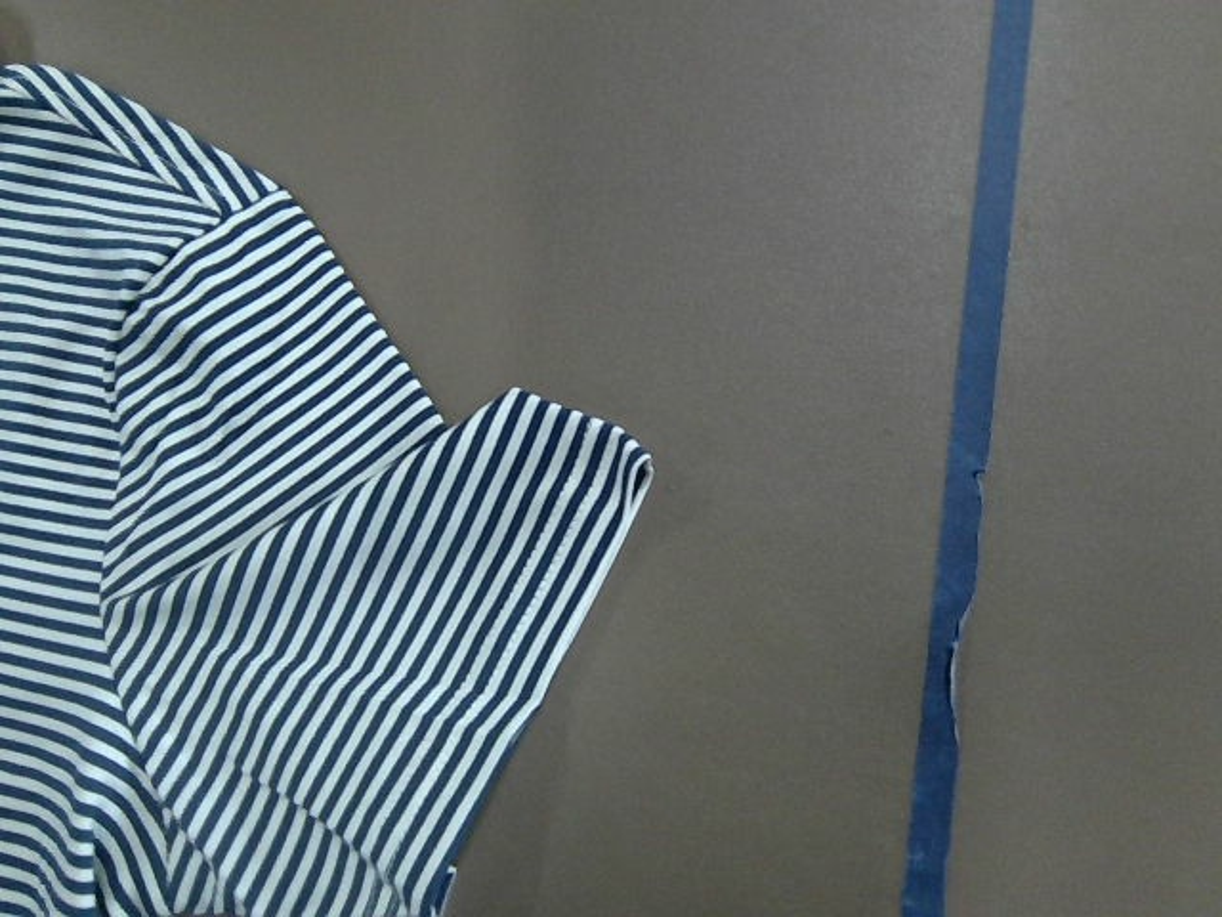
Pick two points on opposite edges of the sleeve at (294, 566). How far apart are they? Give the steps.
Physical size ≈ 14.2 cm
Edge pixels: (119, 480), (545, 691)
Size in pixels = sqrt((545 - 119)^2 + (691 - 480)^2) = 475 px
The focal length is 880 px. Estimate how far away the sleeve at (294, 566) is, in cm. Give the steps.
Distance from the camera = focal length * physical size / size in pixels = 880 * 14.2 / 475 = 26.3 cm
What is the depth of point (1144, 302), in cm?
23.0
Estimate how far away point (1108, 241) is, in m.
0.234
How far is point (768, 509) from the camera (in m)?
0.237
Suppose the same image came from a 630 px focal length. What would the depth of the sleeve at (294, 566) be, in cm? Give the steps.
Distance from the camera = focal length * physical size / size in pixels = 630 * 14.2 / 475 = 18.8 cm
